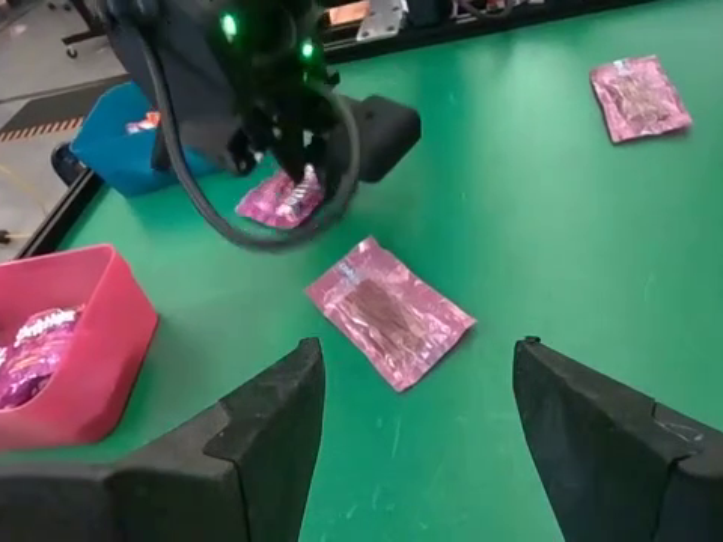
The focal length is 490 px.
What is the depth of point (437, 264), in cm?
33.6
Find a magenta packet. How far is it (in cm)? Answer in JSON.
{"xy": [279, 202], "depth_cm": 41.4}
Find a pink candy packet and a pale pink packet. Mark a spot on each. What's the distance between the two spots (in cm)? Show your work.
Pink candy packet: at (645, 112), depth ≈ 37.2 cm
Pale pink packet: at (396, 318), depth ≈ 31.2 cm
Gap in the image plane ≈ 24.7 cm
Depth gap = 37.2 - 31.2 = 6.0 cm
Total distance = √(gap in the image plane² + depth gap²) = √(24.7² + 6.0²) = 25.4 cm
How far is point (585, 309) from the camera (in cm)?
28.4
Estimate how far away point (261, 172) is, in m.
0.47
